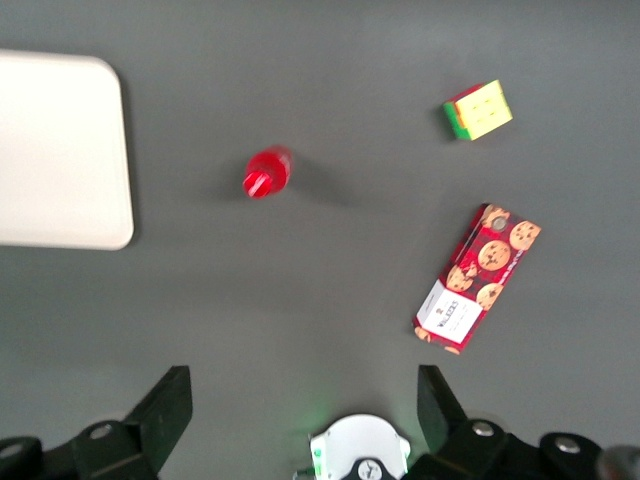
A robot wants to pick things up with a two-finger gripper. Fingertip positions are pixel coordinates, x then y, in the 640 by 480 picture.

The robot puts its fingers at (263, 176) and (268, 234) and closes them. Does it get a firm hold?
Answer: No

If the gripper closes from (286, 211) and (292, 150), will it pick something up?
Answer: No

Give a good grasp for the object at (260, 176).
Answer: [[263, 148], [267, 209]]

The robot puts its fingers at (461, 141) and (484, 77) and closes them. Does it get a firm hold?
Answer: Yes

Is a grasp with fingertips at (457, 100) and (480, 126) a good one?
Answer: No

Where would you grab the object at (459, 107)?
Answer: [[460, 83], [488, 136]]

